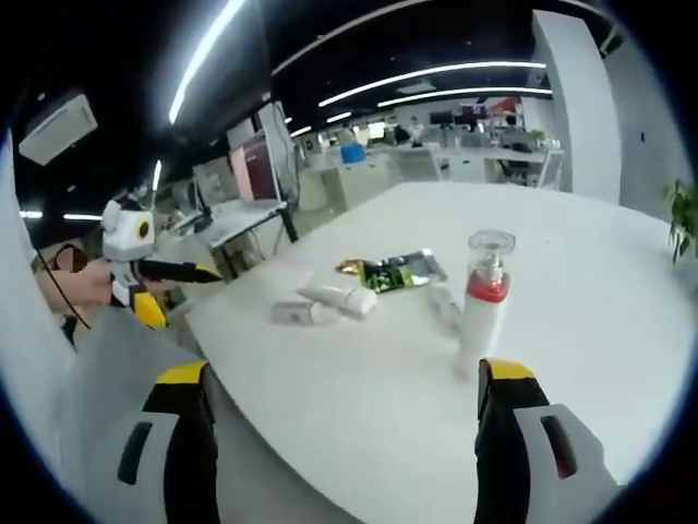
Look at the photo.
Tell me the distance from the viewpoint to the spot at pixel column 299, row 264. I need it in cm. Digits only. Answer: 59.4
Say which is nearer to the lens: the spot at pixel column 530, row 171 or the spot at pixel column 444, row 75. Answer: spot at pixel column 530, row 171
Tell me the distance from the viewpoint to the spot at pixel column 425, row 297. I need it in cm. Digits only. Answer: 36.8
